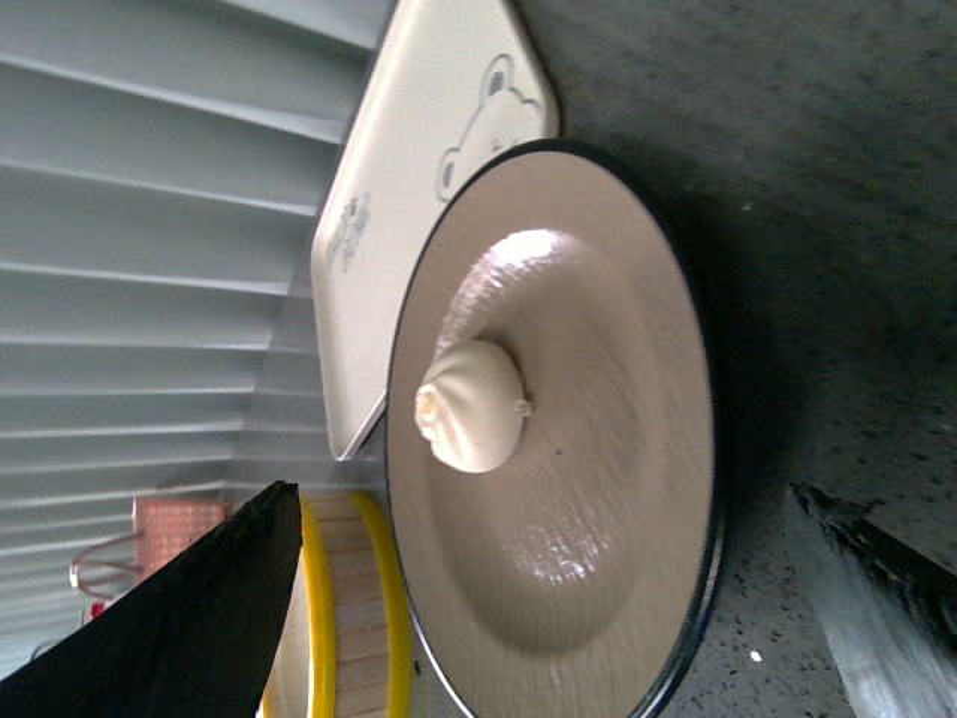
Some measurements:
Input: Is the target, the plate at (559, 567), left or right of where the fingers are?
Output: right
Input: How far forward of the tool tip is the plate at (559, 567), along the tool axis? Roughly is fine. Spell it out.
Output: four inches
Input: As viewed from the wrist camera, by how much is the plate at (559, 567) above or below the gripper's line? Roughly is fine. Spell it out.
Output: down five inches
